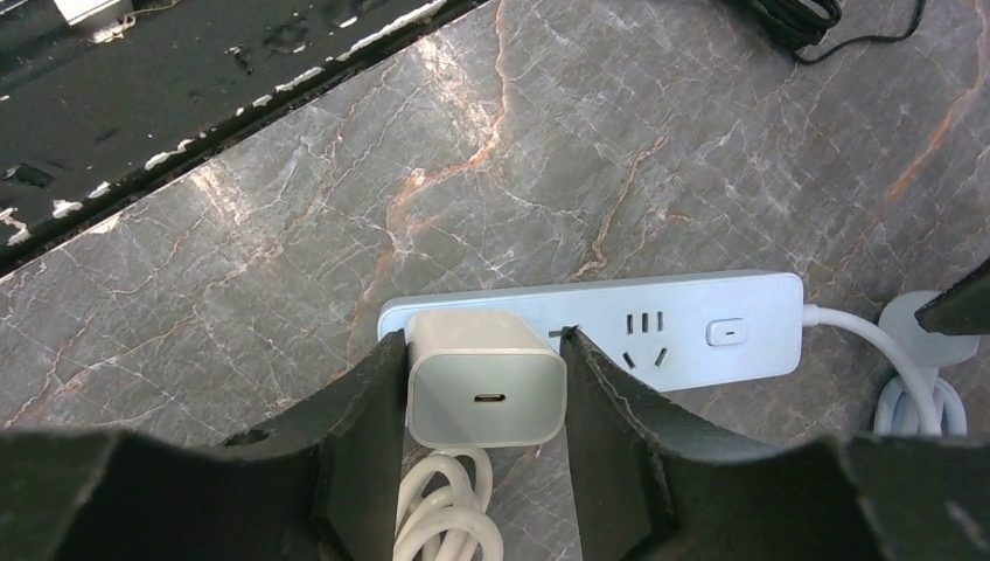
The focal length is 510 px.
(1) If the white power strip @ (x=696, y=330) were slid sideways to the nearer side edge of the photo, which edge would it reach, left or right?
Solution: right
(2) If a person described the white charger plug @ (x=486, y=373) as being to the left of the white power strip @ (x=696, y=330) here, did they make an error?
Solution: no
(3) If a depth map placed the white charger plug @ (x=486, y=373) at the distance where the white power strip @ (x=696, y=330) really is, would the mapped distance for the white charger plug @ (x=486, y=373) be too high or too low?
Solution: too high
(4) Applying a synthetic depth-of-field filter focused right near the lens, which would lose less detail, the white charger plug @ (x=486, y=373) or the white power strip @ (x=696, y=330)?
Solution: the white charger plug
